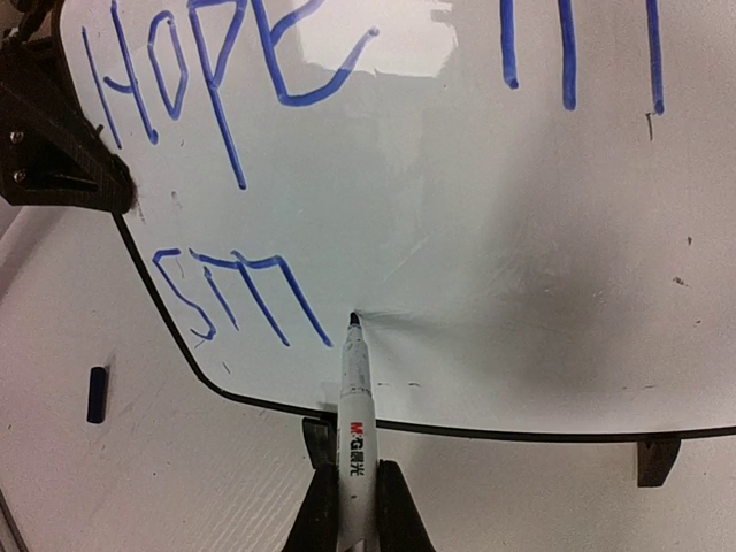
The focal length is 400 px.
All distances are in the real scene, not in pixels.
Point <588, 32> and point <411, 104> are 1.9 inches apart.
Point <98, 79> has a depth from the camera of 4.4 inches.
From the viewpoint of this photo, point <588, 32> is 2.6 inches away.
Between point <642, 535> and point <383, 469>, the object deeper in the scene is point <642, 535>.
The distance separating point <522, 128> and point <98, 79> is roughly 5.7 inches.
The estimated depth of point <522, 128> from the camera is 3.4 inches.
